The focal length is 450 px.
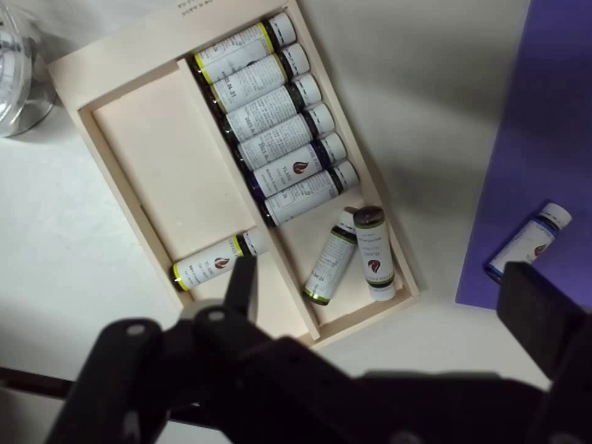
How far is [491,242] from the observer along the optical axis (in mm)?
394

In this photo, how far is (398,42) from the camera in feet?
1.19

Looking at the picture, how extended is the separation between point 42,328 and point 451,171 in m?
0.37

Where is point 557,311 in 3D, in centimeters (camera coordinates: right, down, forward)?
(7.3, 2.5, 12.7)

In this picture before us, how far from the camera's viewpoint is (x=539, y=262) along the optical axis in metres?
0.40

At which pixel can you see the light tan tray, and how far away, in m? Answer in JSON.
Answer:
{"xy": [164, 154], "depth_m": 0.361}

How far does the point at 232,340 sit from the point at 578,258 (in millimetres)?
397

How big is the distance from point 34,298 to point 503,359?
413 mm

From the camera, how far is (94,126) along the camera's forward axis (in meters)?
0.35

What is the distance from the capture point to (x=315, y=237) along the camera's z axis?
1.240ft

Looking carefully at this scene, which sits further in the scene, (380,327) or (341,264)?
(380,327)

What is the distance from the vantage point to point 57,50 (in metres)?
0.35

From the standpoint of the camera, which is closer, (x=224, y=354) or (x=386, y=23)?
(x=224, y=354)

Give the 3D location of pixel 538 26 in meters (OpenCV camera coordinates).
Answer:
(0.196, -0.159, 0.367)

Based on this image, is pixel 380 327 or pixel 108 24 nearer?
pixel 108 24

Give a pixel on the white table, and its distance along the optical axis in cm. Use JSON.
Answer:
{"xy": [35, 240], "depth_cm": 36.8}

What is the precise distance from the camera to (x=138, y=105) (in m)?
0.35

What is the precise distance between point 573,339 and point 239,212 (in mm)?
294

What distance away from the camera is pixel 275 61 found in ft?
1.10

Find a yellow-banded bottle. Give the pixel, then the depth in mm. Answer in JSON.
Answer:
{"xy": [211, 264], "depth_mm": 355}
